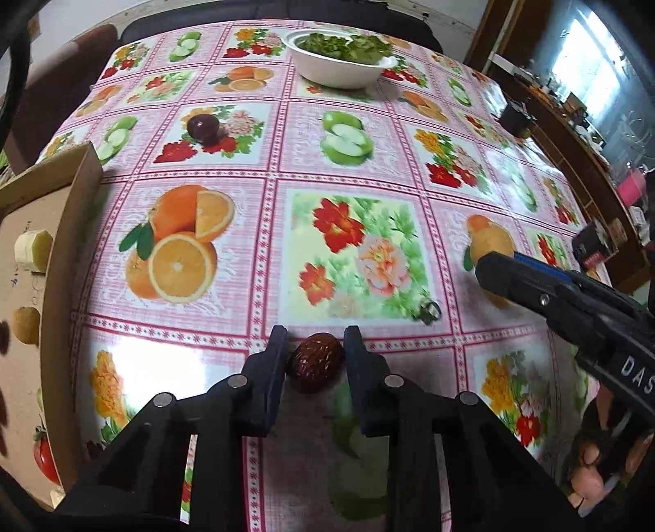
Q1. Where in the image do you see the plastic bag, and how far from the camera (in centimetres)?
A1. no plastic bag in this image

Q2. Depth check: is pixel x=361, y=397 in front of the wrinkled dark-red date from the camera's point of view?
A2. yes

